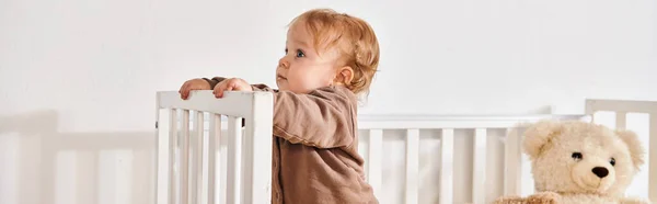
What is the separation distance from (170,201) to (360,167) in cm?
35

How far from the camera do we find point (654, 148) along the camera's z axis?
5.19 ft

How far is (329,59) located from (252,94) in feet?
1.13

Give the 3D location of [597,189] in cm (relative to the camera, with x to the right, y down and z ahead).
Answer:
(54, 17, 147)

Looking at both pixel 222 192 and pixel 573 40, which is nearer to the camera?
pixel 222 192

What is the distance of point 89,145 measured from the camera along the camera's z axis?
136 cm

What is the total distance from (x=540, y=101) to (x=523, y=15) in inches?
8.3

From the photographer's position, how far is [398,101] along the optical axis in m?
1.62

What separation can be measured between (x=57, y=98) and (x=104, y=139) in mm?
114

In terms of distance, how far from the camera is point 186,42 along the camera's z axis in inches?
55.7

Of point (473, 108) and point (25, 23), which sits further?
point (473, 108)

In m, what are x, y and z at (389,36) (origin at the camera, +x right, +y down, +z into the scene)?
(0.13, -0.14, 1.60)

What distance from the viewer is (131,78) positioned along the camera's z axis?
1374 millimetres

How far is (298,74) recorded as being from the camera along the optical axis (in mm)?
1107

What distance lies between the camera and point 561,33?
181 centimetres

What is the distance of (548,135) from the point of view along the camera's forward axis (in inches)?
60.1

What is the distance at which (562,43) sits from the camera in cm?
181

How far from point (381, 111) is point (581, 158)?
424mm

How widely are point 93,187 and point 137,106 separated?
0.56ft

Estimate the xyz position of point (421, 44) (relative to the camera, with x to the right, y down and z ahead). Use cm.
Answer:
(21, -13, 163)

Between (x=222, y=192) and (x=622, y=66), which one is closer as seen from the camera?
(x=222, y=192)
